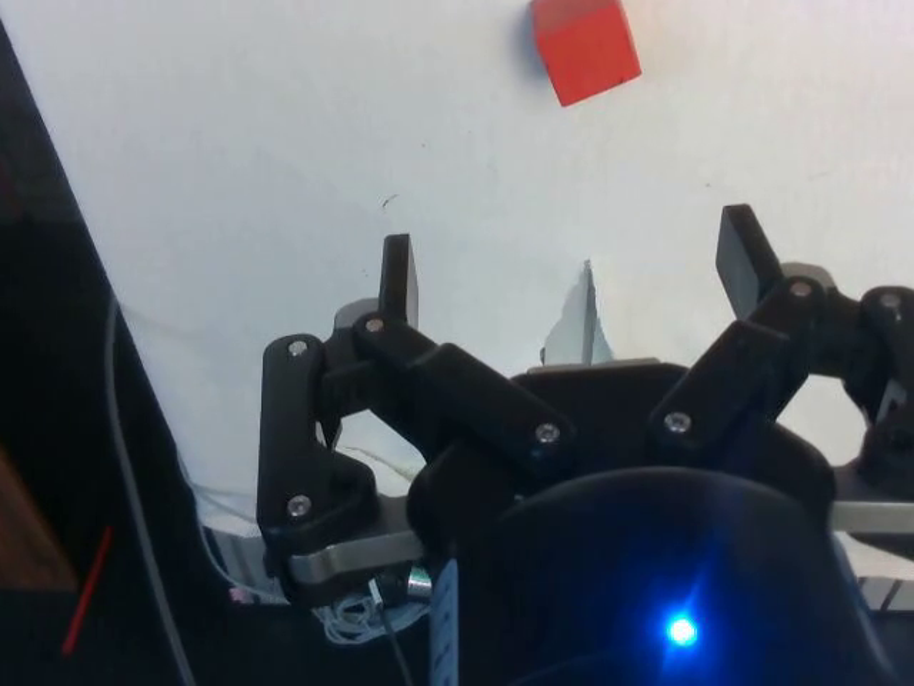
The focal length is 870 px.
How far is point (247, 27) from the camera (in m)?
0.545
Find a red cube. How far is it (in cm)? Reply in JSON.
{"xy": [584, 47], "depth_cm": 49.1}
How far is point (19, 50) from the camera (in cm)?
56.4
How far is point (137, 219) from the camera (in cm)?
65.3
